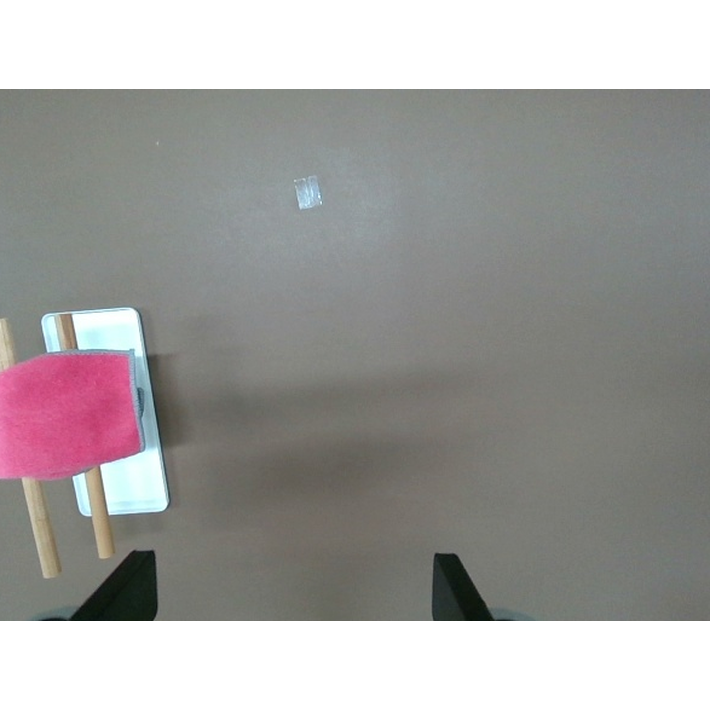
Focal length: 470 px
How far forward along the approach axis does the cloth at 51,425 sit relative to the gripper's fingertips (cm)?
around 20.5 cm
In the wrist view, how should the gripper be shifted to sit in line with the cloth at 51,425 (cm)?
20.8 cm left, 1.2 cm up
